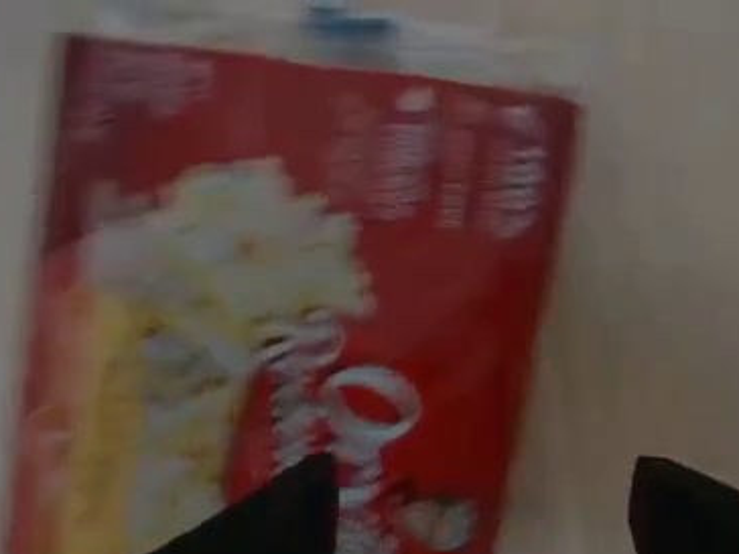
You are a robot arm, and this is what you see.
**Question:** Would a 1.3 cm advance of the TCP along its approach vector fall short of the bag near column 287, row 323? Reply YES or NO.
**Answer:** YES

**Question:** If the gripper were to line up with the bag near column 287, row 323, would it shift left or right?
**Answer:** left

